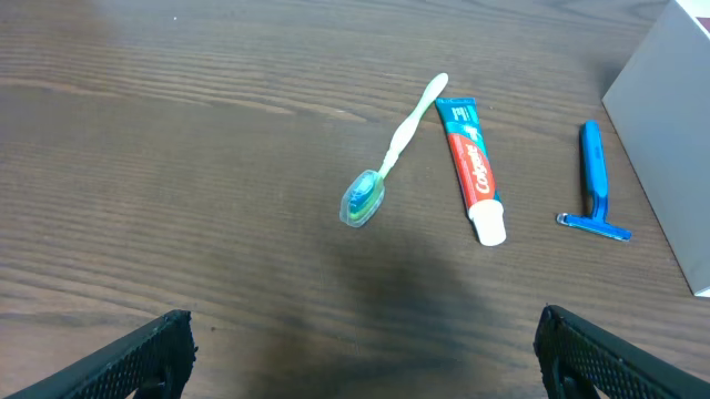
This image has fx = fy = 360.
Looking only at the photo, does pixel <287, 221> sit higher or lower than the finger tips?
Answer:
higher
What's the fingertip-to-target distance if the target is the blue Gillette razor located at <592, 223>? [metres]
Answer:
0.209 metres
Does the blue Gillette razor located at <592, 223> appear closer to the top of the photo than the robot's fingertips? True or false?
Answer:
true
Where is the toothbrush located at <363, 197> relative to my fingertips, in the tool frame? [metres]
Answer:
0.004 metres to the right, 0.029 metres down, 0.140 metres forward
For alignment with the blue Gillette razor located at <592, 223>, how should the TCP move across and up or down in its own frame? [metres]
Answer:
0.155 metres to the right, 0.045 metres down
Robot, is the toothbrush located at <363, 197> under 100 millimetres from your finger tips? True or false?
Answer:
false
